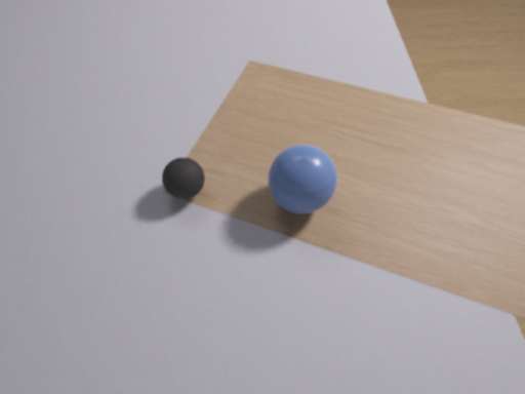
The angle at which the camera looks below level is 57°.
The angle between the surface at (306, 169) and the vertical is 69°.
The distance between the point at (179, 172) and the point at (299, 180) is 5 in.
